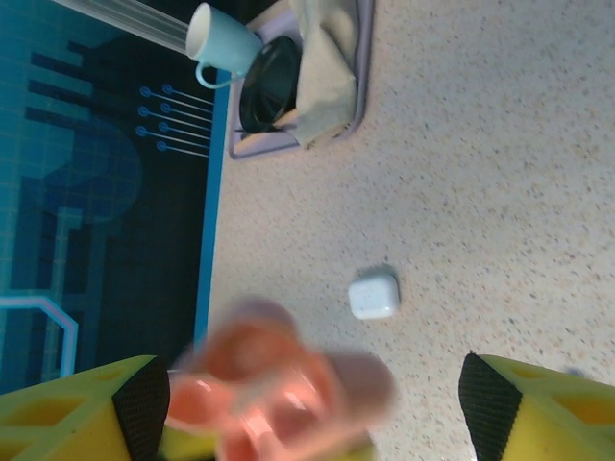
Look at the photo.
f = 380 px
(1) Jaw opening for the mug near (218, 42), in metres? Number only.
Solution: 0.11
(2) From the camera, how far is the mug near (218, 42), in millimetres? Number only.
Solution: 566
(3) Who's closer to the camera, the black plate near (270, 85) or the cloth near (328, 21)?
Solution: cloth
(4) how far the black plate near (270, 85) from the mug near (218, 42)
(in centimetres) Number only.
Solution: 10
